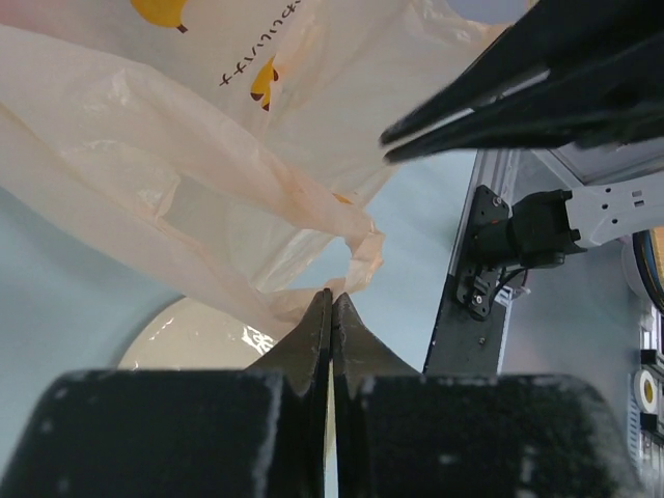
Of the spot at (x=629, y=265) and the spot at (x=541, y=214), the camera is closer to the spot at (x=541, y=214).
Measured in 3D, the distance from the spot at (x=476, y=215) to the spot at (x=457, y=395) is 59.5 centimetres.
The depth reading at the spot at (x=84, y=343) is 31.9 centimetres.
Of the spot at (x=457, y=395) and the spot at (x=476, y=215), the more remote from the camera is the spot at (x=476, y=215).
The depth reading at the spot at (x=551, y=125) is 13.7 centimetres.
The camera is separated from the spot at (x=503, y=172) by 66.5 centimetres.
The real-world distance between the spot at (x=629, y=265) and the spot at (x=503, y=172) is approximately 38.5 centimetres.
